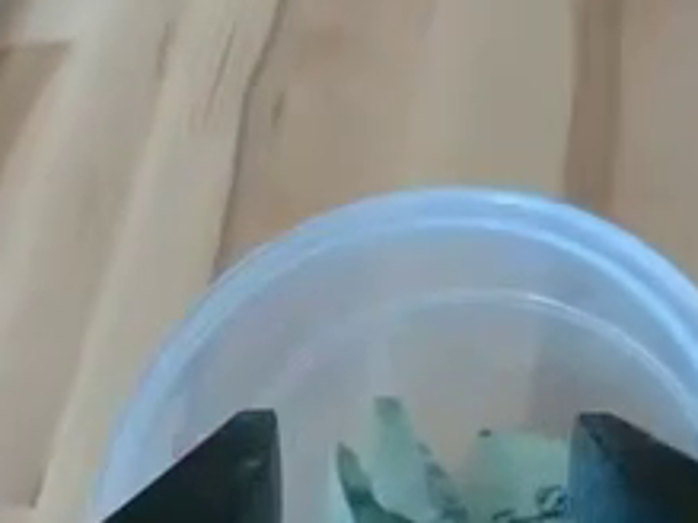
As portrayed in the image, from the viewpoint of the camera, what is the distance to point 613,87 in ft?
0.89

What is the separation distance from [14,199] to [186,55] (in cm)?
7.3

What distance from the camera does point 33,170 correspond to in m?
0.34

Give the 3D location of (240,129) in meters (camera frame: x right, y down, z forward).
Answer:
(-0.033, -0.040, 0.313)

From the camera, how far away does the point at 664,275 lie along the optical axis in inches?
5.99

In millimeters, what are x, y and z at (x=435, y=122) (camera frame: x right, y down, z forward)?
(24, -38, 288)

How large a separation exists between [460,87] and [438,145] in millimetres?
19

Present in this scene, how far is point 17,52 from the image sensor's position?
1.211 ft

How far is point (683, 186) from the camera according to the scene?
9.92 inches

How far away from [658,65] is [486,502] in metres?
0.13

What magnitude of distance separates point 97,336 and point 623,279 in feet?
0.60

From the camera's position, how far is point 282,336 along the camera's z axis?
0.18 m

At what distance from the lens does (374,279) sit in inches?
7.12

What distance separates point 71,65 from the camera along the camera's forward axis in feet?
1.17

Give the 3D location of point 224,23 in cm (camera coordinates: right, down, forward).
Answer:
(-4.1, -7.7, 33.8)

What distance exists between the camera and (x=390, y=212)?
0.571ft
